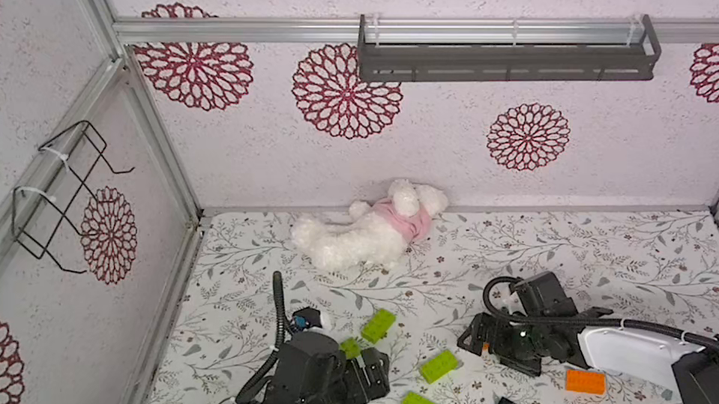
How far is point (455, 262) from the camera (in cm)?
115.4
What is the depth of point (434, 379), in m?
0.977
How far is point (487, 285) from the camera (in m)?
0.865
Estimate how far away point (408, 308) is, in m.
1.075
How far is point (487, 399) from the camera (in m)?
0.953
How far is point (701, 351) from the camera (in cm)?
54.7
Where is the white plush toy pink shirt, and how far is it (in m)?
(378, 234), 1.071 m
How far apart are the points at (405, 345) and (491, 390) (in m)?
0.178
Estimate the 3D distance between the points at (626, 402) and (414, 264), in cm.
47.5
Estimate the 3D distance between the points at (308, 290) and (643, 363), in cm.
68.7
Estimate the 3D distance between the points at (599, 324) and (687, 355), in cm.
15.8
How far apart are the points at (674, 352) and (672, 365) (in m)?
0.034
